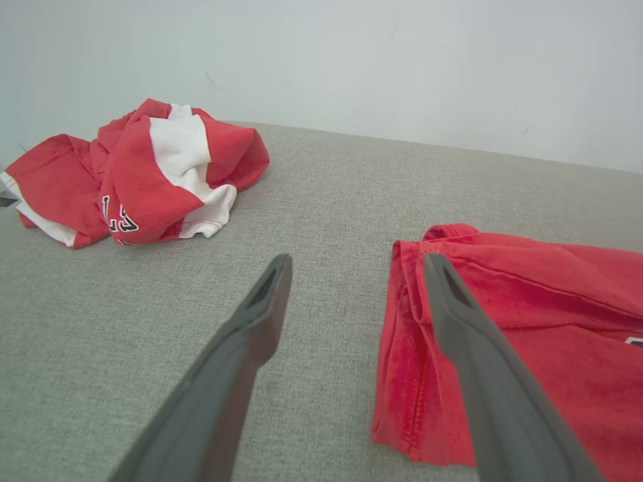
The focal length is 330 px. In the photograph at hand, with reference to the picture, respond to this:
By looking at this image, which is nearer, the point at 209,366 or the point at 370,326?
the point at 209,366

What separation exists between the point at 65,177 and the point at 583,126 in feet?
2.439

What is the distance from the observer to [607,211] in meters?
0.292

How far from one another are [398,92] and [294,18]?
0.683 ft

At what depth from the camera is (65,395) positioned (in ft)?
0.545

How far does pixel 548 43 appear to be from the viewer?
48.7cm

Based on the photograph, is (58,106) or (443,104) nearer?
(443,104)

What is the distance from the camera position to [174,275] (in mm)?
222

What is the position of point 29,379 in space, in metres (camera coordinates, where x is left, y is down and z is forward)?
(0.152, 0.072, 0.172)

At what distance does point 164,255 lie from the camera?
0.236m

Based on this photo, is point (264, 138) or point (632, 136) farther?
point (632, 136)

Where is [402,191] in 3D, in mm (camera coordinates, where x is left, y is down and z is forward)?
(-77, -47, 302)

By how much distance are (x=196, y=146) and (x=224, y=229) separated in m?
0.063

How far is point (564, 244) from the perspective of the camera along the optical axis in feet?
0.752

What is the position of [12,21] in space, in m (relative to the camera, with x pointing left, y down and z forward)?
(0.567, -0.403, 0.619)

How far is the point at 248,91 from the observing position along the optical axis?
2.017ft

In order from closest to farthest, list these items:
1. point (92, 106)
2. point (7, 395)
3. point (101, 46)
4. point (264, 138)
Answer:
point (7, 395) < point (264, 138) < point (101, 46) < point (92, 106)

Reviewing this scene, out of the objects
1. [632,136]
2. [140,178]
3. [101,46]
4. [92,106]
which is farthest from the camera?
[92,106]

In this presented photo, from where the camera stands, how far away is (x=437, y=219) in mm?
266

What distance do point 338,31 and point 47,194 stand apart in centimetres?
47.5

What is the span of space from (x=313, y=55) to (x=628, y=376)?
1.952ft

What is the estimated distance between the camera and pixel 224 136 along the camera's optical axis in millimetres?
254

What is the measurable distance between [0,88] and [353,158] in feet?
2.624
